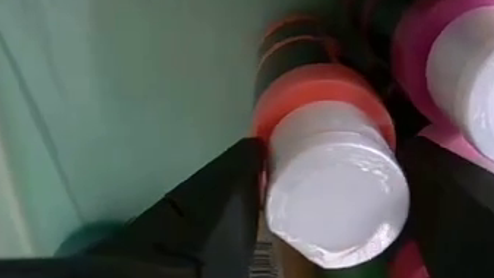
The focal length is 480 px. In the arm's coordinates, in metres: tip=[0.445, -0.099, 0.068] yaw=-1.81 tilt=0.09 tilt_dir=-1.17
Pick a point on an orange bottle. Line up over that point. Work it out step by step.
Orange bottle: pixel (322, 95)
Going straight down, the gripper lands at: (343, 161)
Error right in the picture ≈ -0.005 m
Error up in the picture ≈ 0.016 m
Picture right, in the arm's axes = (cos(yaw), sin(yaw)) = (cos(-1.81), sin(-1.81)) = (-0.237, -0.972)
Picture up, in the arm's axes = (-sin(yaw), cos(yaw)) = (0.972, -0.237)
Move = error right × picture right + error up × picture up = -0.005 × (-0.237, -0.972) + 0.016 × (0.972, -0.237) = (0.017, 0.001) m
New position = tip + move = (0.445, -0.099) + (0.017, 0.001) = (0.462, -0.098) m
Length of the move = √(0.017² + 0.001²) = 0.017 m
Lined up already (within 0.02 m)? 0.017 < 0.02, so yes
